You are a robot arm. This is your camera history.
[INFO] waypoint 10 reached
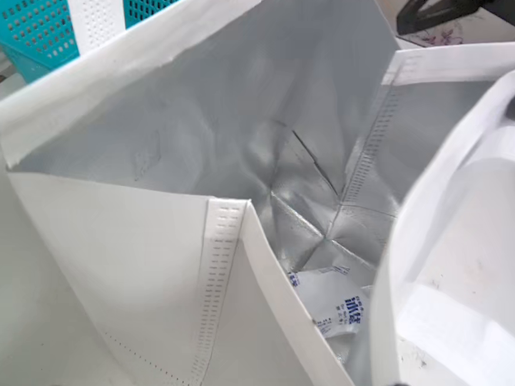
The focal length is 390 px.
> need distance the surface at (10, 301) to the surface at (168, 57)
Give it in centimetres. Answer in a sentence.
Taking depth into account, the surface at (10, 301) and the surface at (168, 57) are 30.9 cm apart.
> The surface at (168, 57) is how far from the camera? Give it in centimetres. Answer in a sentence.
Along the camera's viewing axis, the surface at (168, 57) is 15.7 cm out.
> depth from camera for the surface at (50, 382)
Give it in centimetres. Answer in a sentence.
The camera sees the surface at (50, 382) at a depth of 32.1 cm.
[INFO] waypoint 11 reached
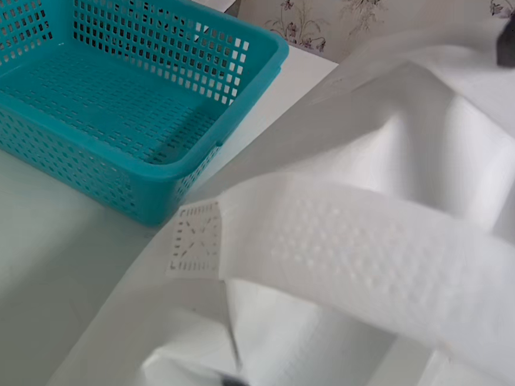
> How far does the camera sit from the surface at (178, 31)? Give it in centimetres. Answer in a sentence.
Measured from the camera, the surface at (178, 31) is 47.3 cm away.
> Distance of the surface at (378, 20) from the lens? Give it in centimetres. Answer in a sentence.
The range from the camera to the surface at (378, 20) is 69.7 cm.
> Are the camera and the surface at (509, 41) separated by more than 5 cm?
yep
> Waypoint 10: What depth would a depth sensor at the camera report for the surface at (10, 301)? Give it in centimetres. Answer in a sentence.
The surface at (10, 301) is at a depth of 35.2 cm.
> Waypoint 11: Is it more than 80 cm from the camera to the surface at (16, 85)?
nope
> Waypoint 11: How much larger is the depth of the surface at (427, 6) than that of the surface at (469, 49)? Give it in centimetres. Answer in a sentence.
Measured from the camera, the surface at (427, 6) sits behind the surface at (469, 49) by 52.8 cm.
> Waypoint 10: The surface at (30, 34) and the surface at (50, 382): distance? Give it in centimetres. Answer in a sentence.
From the surface at (30, 34) to the surface at (50, 382) it is 40.2 cm.
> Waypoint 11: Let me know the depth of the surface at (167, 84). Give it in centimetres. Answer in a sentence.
The surface at (167, 84) lies at roughly 50.6 cm from the camera.
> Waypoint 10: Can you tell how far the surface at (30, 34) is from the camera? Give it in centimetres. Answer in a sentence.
The surface at (30, 34) lies at roughly 49.1 cm from the camera.
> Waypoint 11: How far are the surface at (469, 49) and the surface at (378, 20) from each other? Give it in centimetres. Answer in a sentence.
Measured point to point, the surface at (469, 49) and the surface at (378, 20) are 63.1 cm apart.
